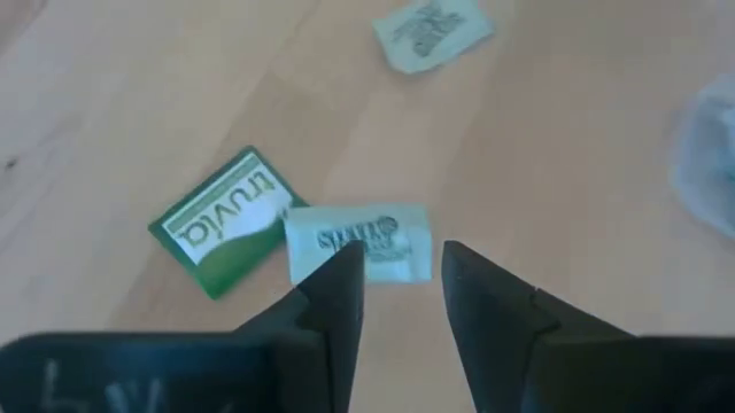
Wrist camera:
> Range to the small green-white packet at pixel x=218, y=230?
The small green-white packet at pixel x=218, y=230 sits about 151 mm away.
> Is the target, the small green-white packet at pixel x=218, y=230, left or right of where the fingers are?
I'd say left.
